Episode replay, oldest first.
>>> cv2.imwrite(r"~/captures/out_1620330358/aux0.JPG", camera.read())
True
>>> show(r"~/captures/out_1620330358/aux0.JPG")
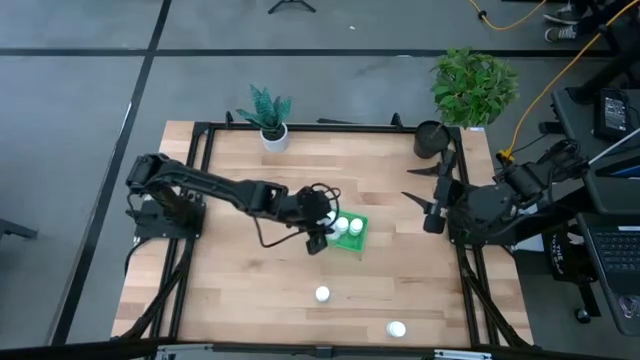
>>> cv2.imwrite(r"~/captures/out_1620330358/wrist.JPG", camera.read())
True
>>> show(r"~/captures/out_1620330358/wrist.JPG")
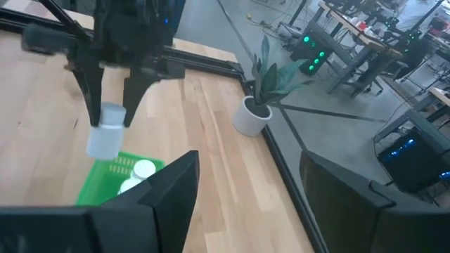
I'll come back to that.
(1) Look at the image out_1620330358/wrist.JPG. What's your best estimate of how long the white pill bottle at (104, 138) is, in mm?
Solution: 77 mm.
